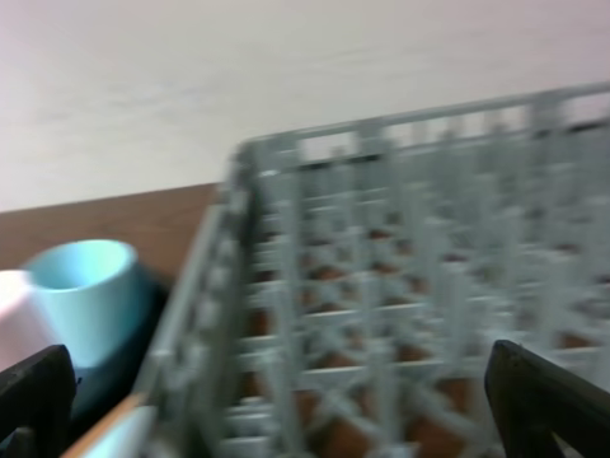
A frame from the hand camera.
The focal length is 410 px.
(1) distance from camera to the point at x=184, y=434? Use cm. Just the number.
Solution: 20.5
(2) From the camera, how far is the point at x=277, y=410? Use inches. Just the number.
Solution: 8.7
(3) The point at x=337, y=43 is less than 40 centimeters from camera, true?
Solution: No
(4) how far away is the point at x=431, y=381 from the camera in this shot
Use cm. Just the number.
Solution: 26.1
